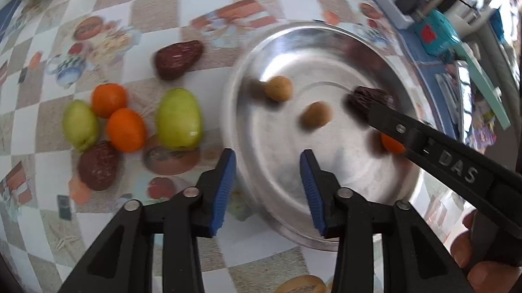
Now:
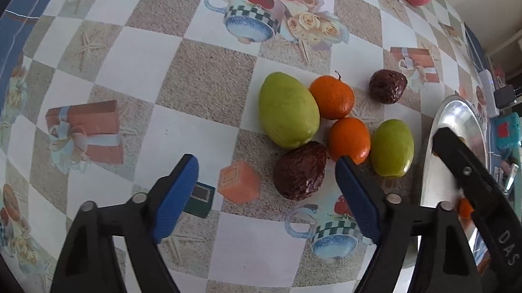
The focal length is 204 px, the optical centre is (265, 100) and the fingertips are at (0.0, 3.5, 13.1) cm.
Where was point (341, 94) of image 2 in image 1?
[103, 95]
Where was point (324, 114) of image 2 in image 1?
[101, 116]
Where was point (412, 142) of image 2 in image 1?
[187, 105]
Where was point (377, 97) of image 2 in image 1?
[165, 77]
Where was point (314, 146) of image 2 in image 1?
[99, 144]
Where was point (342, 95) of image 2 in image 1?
[104, 94]
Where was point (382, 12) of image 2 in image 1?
out of view
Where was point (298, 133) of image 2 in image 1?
[74, 140]
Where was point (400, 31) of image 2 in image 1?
out of view
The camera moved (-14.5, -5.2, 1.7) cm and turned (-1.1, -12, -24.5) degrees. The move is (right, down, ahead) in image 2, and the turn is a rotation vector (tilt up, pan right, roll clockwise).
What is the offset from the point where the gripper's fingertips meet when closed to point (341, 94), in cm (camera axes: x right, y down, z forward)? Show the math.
Match in image 1: (103, 95)
Lens distortion: too large to triangulate
Estimated depth ≈ 13.6 cm
Right of the camera ≈ 5.3 cm
Down from the camera ≈ -0.4 cm
Offset = (right, down, depth) − fingertips = (5.3, -0.4, 13.6) − (0.0, 3.5, 13.1) = (5.3, -3.9, 0.5) cm
Between the fingers? no
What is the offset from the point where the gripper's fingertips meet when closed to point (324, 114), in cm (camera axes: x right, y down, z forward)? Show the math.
Match in image 1: (101, 116)
Lens distortion: too large to triangulate
Estimated depth ≈ 14.0 cm
Right of the camera ≈ 4.2 cm
Down from the camera ≈ 1.0 cm
Offset = (right, down, depth) − fingertips = (4.2, 1.0, 14.0) − (0.0, 3.5, 13.1) = (4.2, -2.5, 0.9) cm
Between the fingers? no
